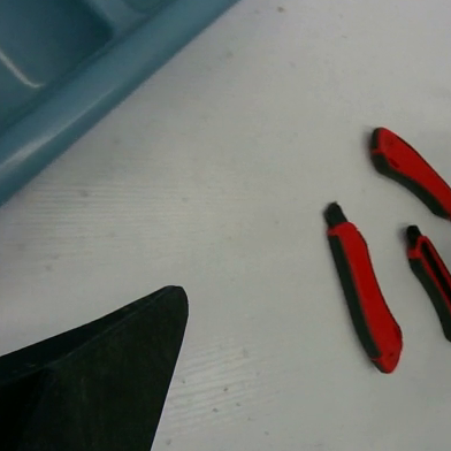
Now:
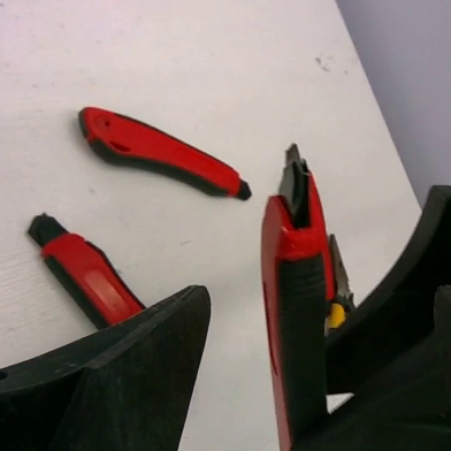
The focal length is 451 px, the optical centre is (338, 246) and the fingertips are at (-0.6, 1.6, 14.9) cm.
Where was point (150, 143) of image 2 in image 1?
[412, 164]
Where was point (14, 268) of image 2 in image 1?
[310, 237]
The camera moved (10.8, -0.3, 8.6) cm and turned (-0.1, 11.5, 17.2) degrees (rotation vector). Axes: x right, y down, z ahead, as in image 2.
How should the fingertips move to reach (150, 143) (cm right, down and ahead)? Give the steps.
Same point in image 1: (412, 164)
Lens distortion: small
Without the rotation = (412, 164) rotated by (0.1, -11.5, -17.2) degrees = (295, 159)
Parallax in x = 295 - 150 = 145 px
Pixels from centre = 295 - 338 = -43 px
Depth = (focal length · move right - pixels from centre · move ahead) / parallax = (451 · 10.8 - (-43) · 8.6) / 145 = (4870.8 - (-369.8)) / 145 = 5240.6 / 145 = 36.1 cm
Right of the camera ≈ -15.2 cm
Down from the camera ≈ -8.3 cm
Offset = (right, down, depth) - fingertips = (-15.2, -8.3, 36.1) - (-0.6, 1.6, 14.9) = (-14.6, -9.9, 21.2) cm
If I closed now, would that point be between the fingertips? no
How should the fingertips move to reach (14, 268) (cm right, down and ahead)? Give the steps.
Same point in image 1: (310, 237)
Lens distortion: small
Without the rotation = (310, 237) rotated by (0.1, -11.5, -17.2) degrees = (217, 259)
Parallax in x = 217 - 14 = 203 px
Pixels from centre = 217 - 338 = -121 px
Depth = (focal length · move right - pixels from centre · move ahead) / parallax = (451 · 10.8 - (-121) · 8.6) / 203 = (4870.8 - (-1040.6)) / 203 = 5911.4 / 203 = 29.1 cm
Right of the camera ≈ -21.2 cm
Down from the camera ≈ 1.5 cm
Offset = (right, down, depth) - fingertips = (-21.2, 1.5, 29.1) - (-0.6, 1.6, 14.9) = (-20.6, -0.1, 14.2) cm
If I closed now, would that point be between the fingertips? no
